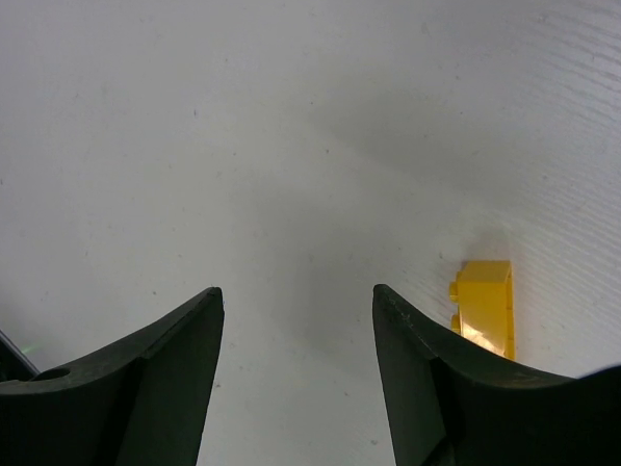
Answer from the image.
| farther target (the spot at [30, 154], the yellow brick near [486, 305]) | the spot at [30, 154] |
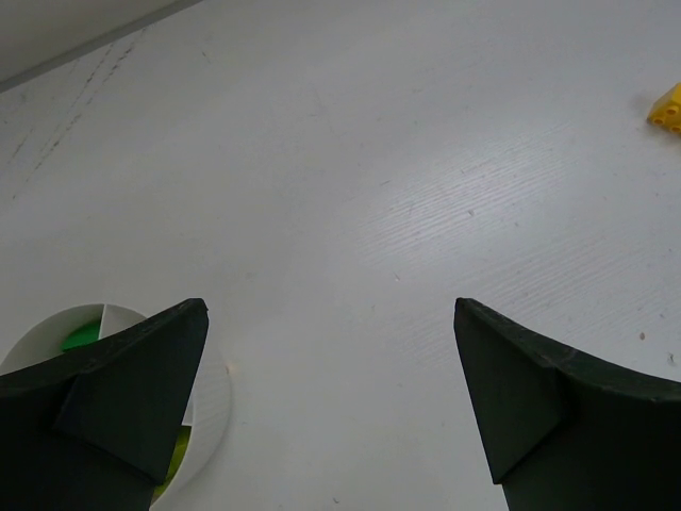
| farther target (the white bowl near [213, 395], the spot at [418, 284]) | the spot at [418, 284] |
